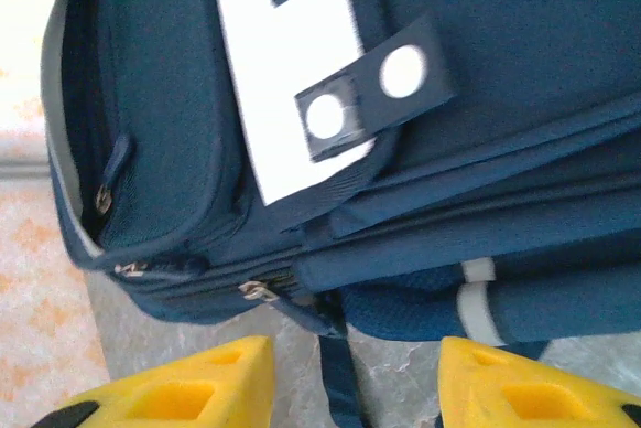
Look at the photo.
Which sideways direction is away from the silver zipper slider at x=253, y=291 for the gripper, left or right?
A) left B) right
B) right
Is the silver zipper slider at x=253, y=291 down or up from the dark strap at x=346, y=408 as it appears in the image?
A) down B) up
B) up
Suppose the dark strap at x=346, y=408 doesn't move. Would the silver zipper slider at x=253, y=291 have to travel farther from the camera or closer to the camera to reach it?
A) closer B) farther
B) farther
